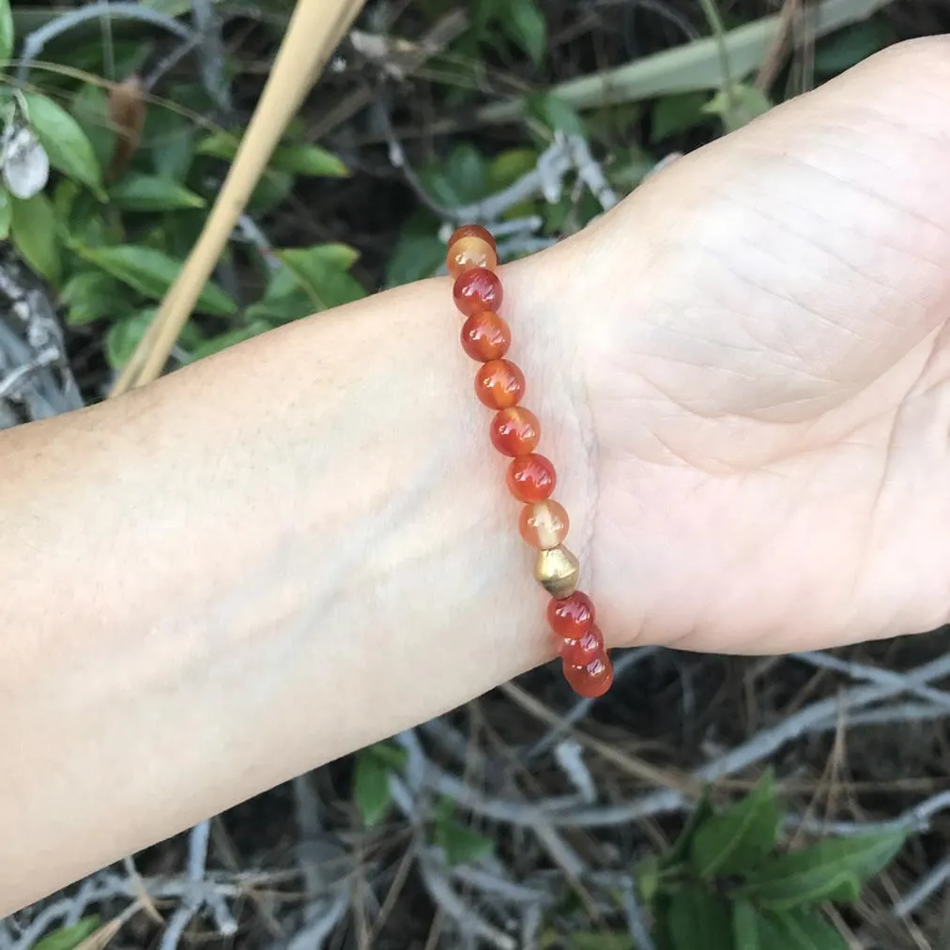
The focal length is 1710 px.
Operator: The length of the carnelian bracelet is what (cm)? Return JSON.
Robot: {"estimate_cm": 6.7}
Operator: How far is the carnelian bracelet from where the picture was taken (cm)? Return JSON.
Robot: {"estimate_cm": 23.6}
